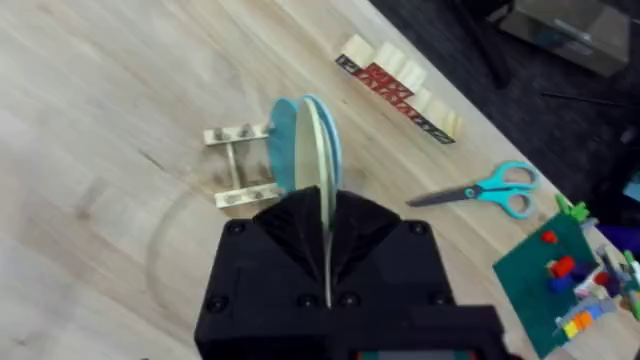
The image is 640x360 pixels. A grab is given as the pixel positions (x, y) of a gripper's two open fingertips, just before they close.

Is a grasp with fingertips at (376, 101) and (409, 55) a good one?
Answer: Yes

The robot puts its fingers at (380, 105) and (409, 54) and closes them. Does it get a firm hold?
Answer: Yes

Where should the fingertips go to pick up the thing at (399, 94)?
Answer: [[394, 115], [415, 58]]

